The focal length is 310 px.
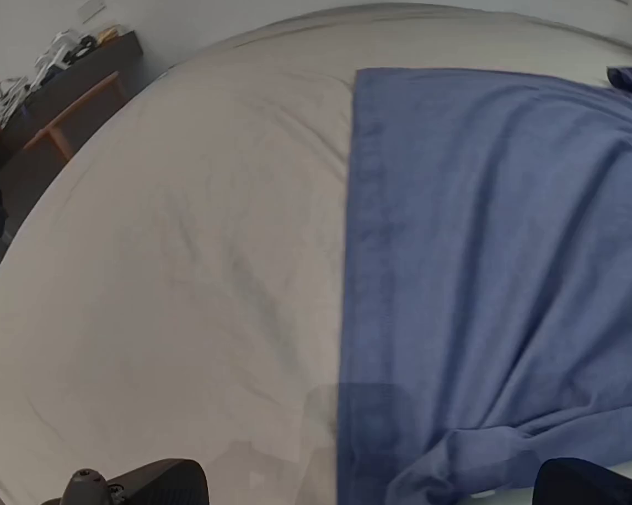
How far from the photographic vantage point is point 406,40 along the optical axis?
489 mm

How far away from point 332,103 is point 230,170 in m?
0.136

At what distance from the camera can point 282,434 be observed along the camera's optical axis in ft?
0.425

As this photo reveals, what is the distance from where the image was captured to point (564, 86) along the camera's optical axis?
297 mm

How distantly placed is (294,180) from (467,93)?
0.724 ft

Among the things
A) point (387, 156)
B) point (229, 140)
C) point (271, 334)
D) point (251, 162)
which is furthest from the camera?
point (229, 140)

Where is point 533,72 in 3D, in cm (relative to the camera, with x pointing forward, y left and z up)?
(33.3, -28.5, 27.8)

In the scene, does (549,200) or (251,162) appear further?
(251,162)

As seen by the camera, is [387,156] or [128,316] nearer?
[128,316]

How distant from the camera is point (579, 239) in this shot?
15.2 cm

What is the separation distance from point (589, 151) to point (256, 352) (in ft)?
1.029

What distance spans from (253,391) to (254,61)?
650 mm

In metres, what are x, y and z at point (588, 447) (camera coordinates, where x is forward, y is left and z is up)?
(0.085, -0.124, -0.086)

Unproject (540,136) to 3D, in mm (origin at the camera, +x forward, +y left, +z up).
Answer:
(224, -192, 116)

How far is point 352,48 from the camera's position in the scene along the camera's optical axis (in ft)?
1.609

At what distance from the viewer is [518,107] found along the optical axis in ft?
0.863

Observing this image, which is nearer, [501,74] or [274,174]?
[274,174]

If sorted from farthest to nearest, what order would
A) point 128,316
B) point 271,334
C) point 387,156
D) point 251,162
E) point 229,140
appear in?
point 229,140
point 251,162
point 387,156
point 128,316
point 271,334

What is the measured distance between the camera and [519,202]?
18.2cm

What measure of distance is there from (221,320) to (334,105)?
0.842 feet

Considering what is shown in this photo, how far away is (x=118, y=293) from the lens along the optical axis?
0.225 metres

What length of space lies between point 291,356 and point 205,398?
0.054 meters

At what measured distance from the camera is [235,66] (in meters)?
0.597
